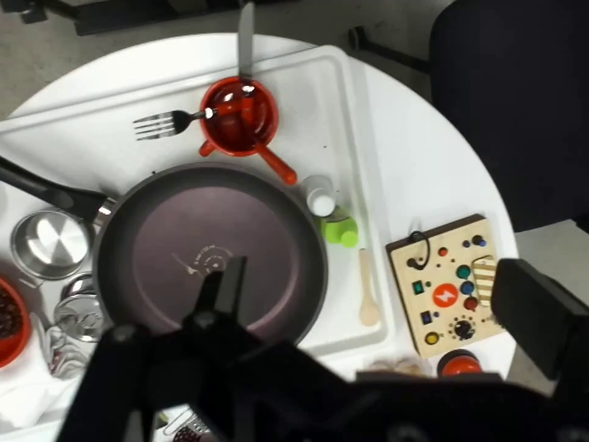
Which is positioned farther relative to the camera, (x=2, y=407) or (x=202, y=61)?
(x=2, y=407)

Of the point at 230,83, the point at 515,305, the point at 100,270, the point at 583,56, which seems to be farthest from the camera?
the point at 583,56

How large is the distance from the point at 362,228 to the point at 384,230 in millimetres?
36

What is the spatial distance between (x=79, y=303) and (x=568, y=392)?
655mm

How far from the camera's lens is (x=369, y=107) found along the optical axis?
0.616m

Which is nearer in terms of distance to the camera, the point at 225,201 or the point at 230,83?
the point at 230,83

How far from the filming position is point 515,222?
96.4 cm

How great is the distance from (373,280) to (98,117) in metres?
0.446

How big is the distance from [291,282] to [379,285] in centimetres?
13.1

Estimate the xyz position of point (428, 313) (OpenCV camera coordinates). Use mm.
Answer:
(202, 139, 683)

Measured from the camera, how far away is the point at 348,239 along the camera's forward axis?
560 millimetres

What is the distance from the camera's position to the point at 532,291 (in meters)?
0.139

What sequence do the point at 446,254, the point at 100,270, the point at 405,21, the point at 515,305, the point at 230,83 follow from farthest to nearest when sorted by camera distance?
the point at 405,21, the point at 446,254, the point at 100,270, the point at 230,83, the point at 515,305

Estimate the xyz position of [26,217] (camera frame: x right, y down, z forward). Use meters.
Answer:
(-0.345, -0.005, 0.571)

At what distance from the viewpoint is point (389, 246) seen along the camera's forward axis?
667 millimetres

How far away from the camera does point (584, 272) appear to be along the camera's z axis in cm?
165.3

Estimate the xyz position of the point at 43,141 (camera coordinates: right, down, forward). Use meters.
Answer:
(-0.321, -0.102, 0.569)

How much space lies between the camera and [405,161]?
25.34 inches

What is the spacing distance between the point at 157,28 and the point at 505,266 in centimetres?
135.9

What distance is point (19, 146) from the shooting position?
569mm

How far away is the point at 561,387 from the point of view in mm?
88

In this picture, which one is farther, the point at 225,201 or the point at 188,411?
the point at 188,411

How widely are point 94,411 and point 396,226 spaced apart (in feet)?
2.020
